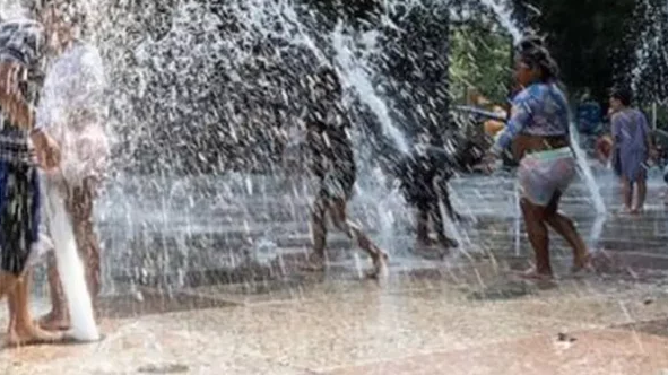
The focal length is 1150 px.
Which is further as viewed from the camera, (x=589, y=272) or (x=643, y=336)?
(x=589, y=272)

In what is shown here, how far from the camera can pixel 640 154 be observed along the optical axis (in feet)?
49.6

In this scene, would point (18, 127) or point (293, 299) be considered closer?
point (18, 127)

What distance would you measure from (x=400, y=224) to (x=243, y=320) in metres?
6.50

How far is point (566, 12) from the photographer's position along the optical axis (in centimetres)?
3818

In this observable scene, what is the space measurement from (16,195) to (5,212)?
4.8 inches

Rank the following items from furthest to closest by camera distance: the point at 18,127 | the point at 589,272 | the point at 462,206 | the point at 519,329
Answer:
1. the point at 462,206
2. the point at 589,272
3. the point at 519,329
4. the point at 18,127

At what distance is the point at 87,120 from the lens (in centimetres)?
585

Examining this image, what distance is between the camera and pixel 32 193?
5.14 m

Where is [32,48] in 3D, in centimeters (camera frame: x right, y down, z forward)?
(-134, -62, 503)

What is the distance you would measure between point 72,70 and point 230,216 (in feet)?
27.4

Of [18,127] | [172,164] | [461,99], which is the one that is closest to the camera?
[18,127]

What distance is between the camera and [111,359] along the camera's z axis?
5.16 m

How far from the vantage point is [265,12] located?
25951 millimetres

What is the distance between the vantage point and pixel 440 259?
30.7ft

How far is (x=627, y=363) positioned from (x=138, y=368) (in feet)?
7.03

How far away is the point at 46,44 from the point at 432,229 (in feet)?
19.6

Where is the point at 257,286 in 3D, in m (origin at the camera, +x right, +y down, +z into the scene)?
(-0.52, 0.66, 7.70)

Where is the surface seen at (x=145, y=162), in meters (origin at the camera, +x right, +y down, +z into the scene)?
(-4.10, -0.55, 24.76)

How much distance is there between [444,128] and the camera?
14077 millimetres

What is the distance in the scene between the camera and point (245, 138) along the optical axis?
27.3 meters

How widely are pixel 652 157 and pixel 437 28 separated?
284 inches
